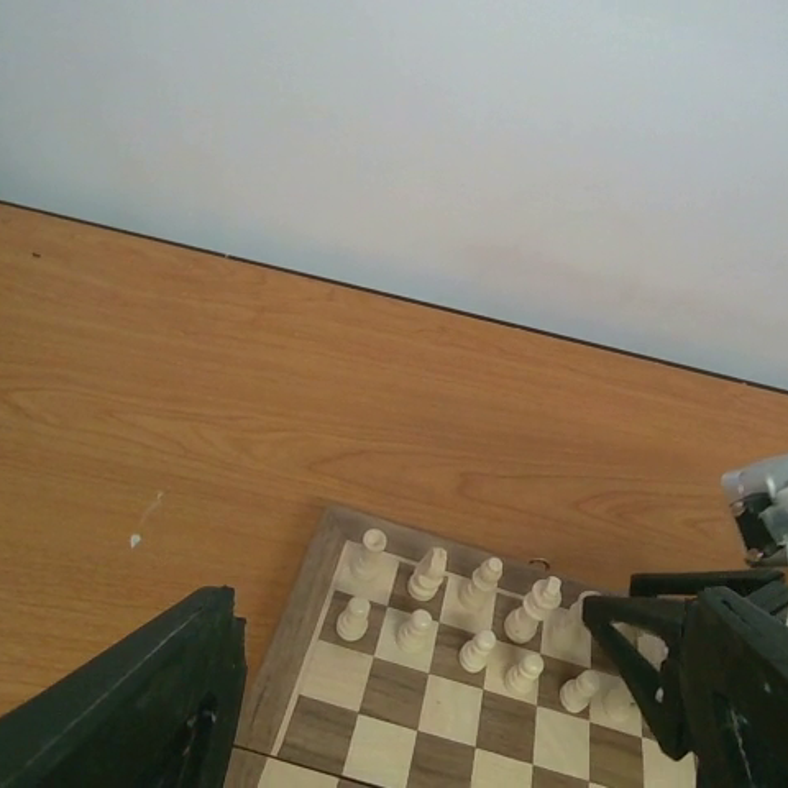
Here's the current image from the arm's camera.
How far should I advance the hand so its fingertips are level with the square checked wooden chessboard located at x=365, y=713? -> 5.9 inches
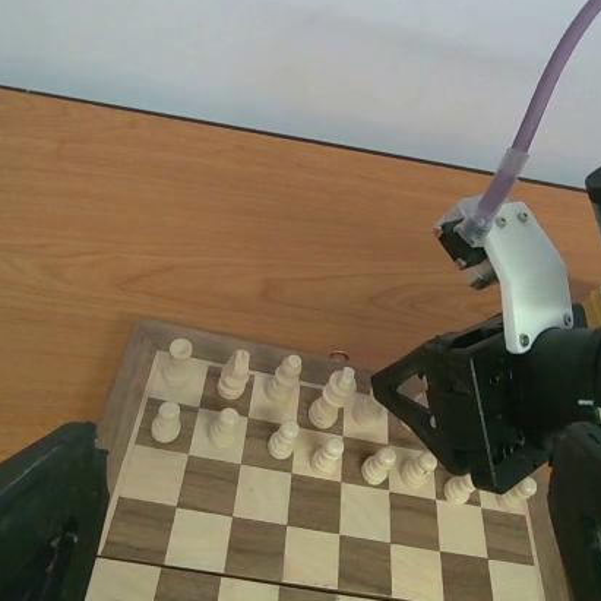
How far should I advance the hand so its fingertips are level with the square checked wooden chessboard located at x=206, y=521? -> 5.7 inches
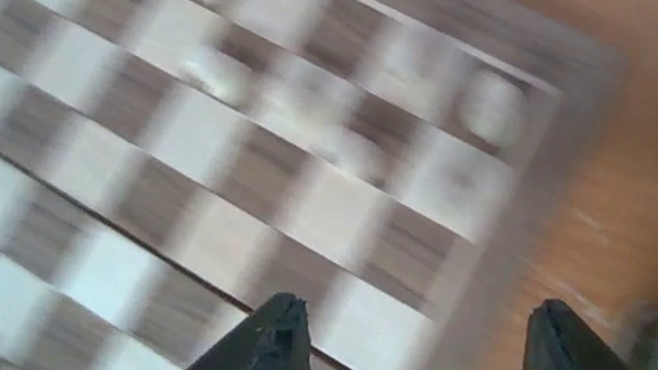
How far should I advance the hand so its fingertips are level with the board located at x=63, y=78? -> 5.8 inches
